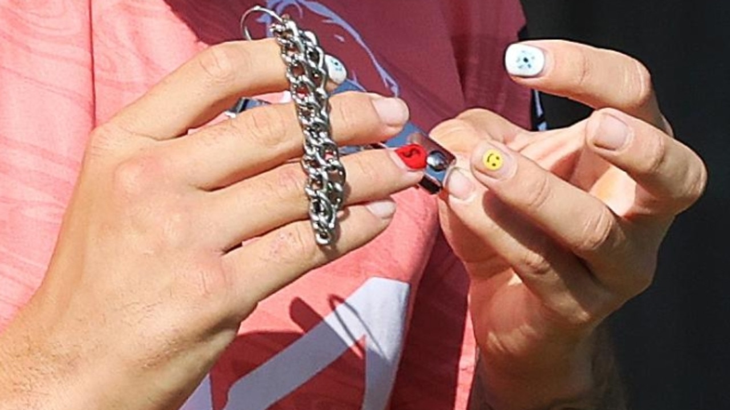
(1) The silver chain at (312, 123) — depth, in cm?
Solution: 81
